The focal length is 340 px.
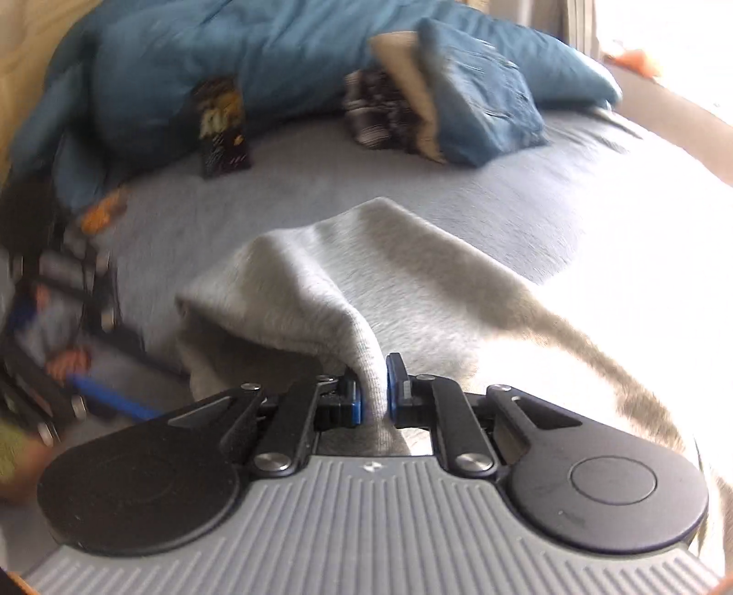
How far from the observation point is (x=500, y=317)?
219mm

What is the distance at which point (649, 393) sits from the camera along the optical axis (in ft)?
0.49

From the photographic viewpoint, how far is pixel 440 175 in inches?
16.49

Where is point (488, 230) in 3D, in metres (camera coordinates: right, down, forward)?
(0.115, -0.055, 0.330)

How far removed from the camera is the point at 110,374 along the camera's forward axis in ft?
0.77

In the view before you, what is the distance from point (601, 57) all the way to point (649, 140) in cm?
98.0

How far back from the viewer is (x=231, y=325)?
0.622 ft

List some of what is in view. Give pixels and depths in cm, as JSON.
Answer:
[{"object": "grey garment", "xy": [412, 293], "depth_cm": 25.2}, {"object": "grey bed sheet", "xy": [321, 183], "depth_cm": 41.3}]

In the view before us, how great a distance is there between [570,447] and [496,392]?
0.105 ft

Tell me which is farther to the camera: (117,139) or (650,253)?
(117,139)

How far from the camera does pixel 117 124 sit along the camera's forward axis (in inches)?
16.23

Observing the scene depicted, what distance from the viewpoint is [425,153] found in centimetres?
45.6

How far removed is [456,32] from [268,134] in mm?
373

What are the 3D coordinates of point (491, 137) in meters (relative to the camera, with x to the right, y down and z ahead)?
(0.160, -0.200, 0.415)

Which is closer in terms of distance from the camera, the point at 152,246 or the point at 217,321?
the point at 217,321

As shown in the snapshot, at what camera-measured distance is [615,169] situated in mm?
453

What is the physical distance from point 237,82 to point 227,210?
0.808ft

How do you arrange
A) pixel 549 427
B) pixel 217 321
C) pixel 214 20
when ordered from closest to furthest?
pixel 549 427, pixel 217 321, pixel 214 20
